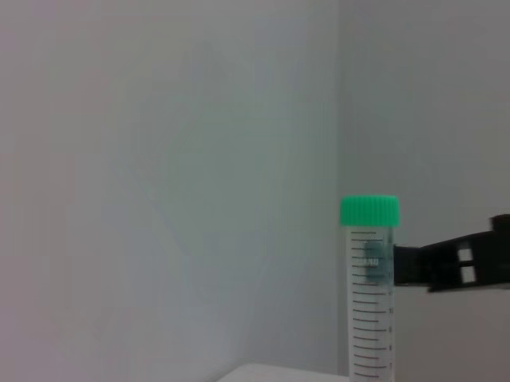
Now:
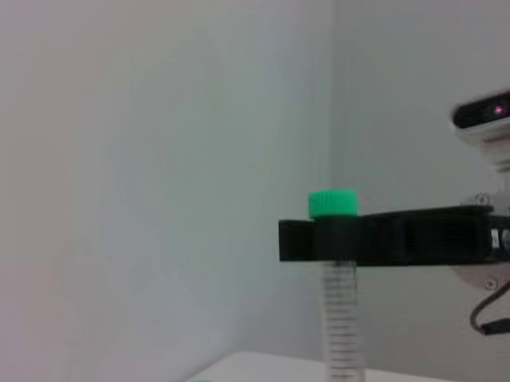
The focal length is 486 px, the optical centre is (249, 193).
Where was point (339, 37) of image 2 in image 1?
[344, 43]
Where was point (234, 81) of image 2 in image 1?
[240, 90]
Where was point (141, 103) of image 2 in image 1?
[147, 115]
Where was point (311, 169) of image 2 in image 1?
[318, 177]
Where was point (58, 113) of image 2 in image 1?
[63, 126]
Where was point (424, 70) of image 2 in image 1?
[431, 76]
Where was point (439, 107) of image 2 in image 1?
[447, 113]
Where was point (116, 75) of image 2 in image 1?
[121, 87]
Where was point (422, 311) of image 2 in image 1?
[432, 320]
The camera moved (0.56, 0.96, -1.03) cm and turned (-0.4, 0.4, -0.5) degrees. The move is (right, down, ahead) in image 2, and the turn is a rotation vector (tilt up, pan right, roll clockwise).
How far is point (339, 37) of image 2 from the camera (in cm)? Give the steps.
In image 1: (344, 43)
Lens distortion: small
With the camera's turn undone = (344, 43) rotated by (0.4, -0.4, 0.5) degrees = (342, 40)
Shift in x = 342 − 339 = 3 px, too small to triangulate
Estimated depth ≈ 102.6 cm
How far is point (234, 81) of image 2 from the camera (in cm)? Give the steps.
In image 1: (240, 90)
Lens distortion: small
With the camera's turn undone = (240, 90) rotated by (0.4, -0.4, 0.5) degrees = (238, 86)
Shift in y = 86 − 81 = 5 px, too small to triangulate
Estimated depth ≈ 74.0 cm
